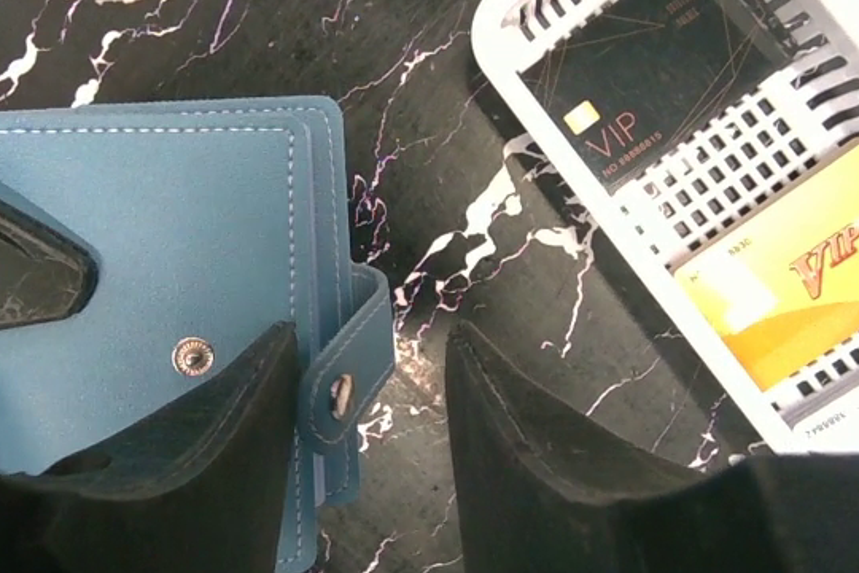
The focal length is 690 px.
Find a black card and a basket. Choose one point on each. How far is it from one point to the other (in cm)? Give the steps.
Black card: pixel (678, 48), depth ~ 25.1 cm
Basket: pixel (851, 91), depth ~ 24.1 cm
Difference in the image plane ~ 6.0 cm
Depth difference = 25.1 - 24.1 = 1.0 cm
Total distance = sqrt(difference in the image plane**2 + depth difference**2) = sqrt(6.0**2 + 1.0**2) = 6.1 cm
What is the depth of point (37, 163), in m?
0.140
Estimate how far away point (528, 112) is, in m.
0.237
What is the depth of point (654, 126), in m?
0.254
